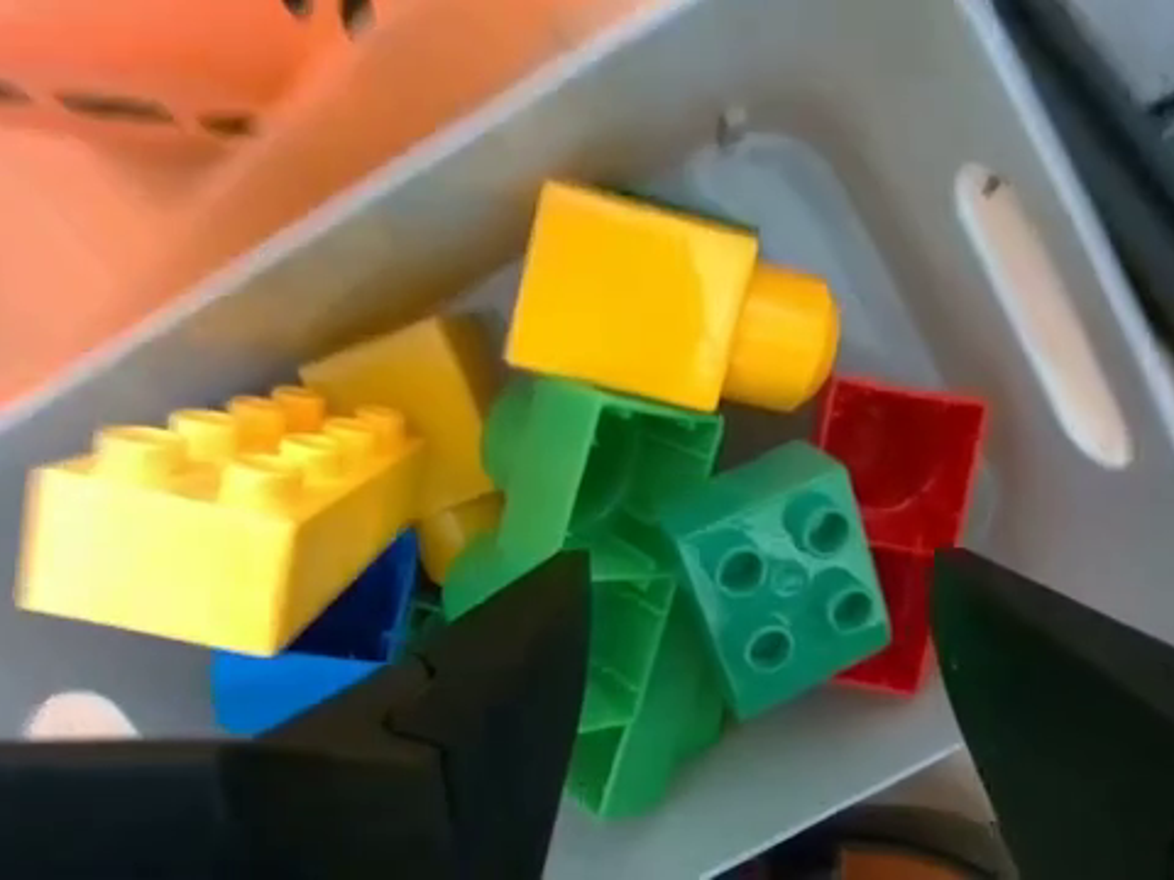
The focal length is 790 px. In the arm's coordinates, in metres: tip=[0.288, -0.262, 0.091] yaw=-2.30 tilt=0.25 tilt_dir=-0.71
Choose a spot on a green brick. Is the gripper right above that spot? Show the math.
Green brick: pixel (764, 529)
Going straight down, the gripper lands at: (746, 540)
Gap right in the picture: about 0.002 m
Gap up in the picture: about 0.002 m
Picture right, in the arm's axes = (cos(yaw), sin(yaw)) = (cos(-2.30), sin(-2.30)) = (-0.666, -0.746)
Picture up, in the arm's axes = (-sin(yaw), cos(yaw)) = (0.746, -0.666)
Move = gap right * picture right + gap up * picture up = 0.002 * (-0.666, -0.746) + 0.002 * (0.746, -0.666) = (0.000, -0.003) m
New position = tip + move = (0.288, -0.262) + (0.000, -0.003) = (0.288, -0.265) m
Distance to move = sqrt(0.000^2 + (-0.003)^2) = 0.003 m
Lined up (within 0.02 m)? 0.003 < 0.02, so yes
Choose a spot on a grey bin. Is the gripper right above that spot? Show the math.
Grey bin: pixel (803, 113)
Going straight down, the gripper lands at: (746, 540)
Gap right in the picture: about 0.014 m
Gap up in the picture: about 0.081 m
Picture right, in the arm's axes = (cos(yaw), sin(yaw)) = (cos(-2.30), sin(-2.30)) = (-0.666, -0.746)
Picture up, in the arm's axes = (-sin(yaw), cos(yaw)) = (0.746, -0.666)
Move = gap right * picture right + gap up * picture up = 0.014 * (-0.666, -0.746) + 0.081 * (0.746, -0.666) = (0.051, -0.064) m
New position = tip + move = (0.288, -0.262) + (0.051, -0.064) = (0.339, -0.326) m
Distance to move = sqrt(0.051^2 + (-0.064)^2) = 0.082 m
Lined up (within 0.02 m)? 0.082 >= 0.02, so no
